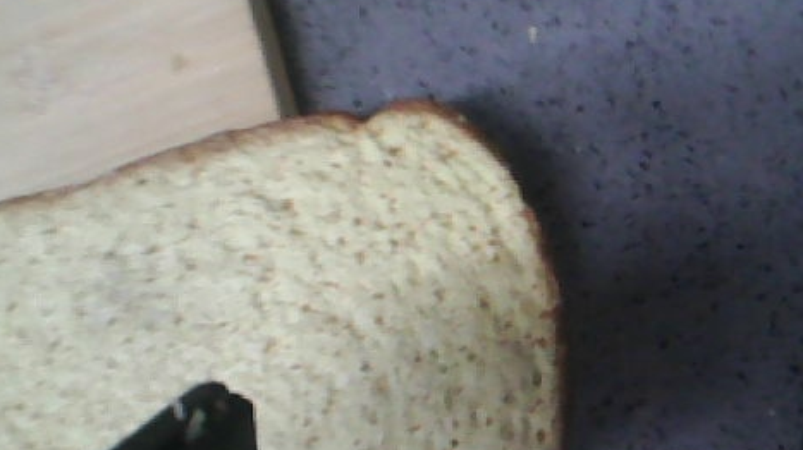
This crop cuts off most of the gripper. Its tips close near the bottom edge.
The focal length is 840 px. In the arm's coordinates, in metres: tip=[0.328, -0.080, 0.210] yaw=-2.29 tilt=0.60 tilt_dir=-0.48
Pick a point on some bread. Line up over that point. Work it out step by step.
Bread: at (258, 363)
Spot straight below the gripper: (591, 416)
Gap right in the picture: about -0.073 m
Gap up in the picture: about 0.013 m
Picture right, in the arm's axes = (cos(yaw), sin(yaw)) = (cos(-2.29), sin(-2.29)) = (-0.659, -0.752)
Picture up, in the arm's axes = (-sin(yaw), cos(yaw)) = (0.752, -0.659)
Move = gap right * picture right + gap up * picture up = -0.073 * (-0.659, -0.752) + 0.013 * (0.752, -0.659) = (0.058, 0.046) m
Goal = tip + move = (0.328, -0.080) + (0.058, 0.046) = (0.386, -0.034) m
Distance to move = sqrt(0.058^2 + 0.046^2) = 0.074 m
Lined up already (within 0.02 m)? 0.074 >= 0.02, so no
